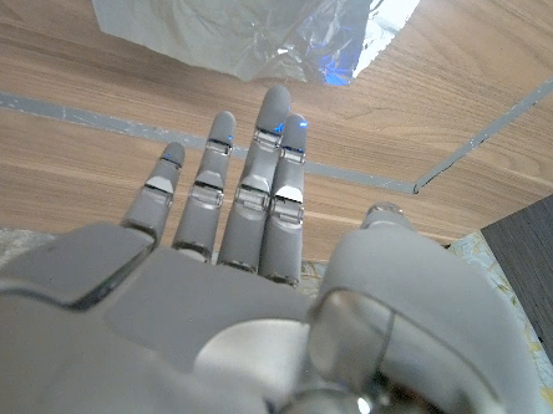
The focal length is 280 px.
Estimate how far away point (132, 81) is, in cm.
24.1
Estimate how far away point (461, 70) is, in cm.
24.3
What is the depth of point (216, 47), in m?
0.219
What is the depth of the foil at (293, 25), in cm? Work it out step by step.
Actual span ≈ 22.5 cm
Opposite edges: (100, 25), (404, 25)
Span in the image = 404 − 100 = 304 px
Distance = focal length × actual span / span in the image = 280 × 22.5 / 304 = 20.7 cm
